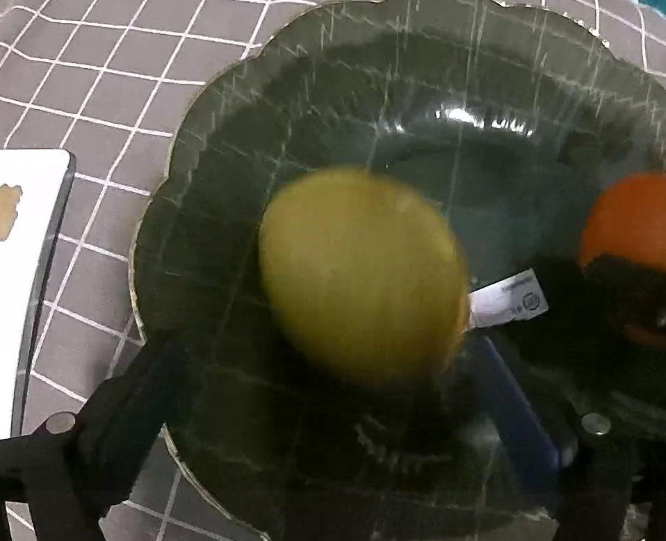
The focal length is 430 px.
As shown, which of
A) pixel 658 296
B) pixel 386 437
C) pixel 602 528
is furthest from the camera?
pixel 386 437

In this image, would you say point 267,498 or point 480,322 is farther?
point 480,322

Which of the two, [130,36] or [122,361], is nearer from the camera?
[122,361]

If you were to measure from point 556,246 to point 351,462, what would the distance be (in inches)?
5.14

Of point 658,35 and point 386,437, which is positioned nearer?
point 386,437

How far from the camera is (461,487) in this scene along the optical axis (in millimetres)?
151

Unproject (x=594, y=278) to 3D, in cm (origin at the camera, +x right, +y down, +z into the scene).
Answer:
(8.4, 0.5, 11.9)

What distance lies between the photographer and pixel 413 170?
0.186 m

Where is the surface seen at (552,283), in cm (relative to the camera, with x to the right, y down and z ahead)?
(9.9, 0.8, 17.5)

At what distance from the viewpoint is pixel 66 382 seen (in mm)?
153

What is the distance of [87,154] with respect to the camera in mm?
188

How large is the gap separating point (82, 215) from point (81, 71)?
0.310 feet

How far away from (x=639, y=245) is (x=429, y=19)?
0.435 feet

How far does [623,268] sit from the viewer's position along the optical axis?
108mm

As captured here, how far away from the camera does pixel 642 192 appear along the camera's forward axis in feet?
0.377

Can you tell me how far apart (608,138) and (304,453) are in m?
0.195

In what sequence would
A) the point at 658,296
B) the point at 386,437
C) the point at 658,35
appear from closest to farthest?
the point at 658,296 → the point at 386,437 → the point at 658,35

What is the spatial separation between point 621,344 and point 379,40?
0.179m

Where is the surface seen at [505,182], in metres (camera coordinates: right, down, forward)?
(0.082, -0.040, 0.187)

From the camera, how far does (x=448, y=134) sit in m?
0.188

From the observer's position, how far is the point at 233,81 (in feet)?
0.500

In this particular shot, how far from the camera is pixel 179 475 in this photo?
0.145 metres

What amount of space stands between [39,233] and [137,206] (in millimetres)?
51
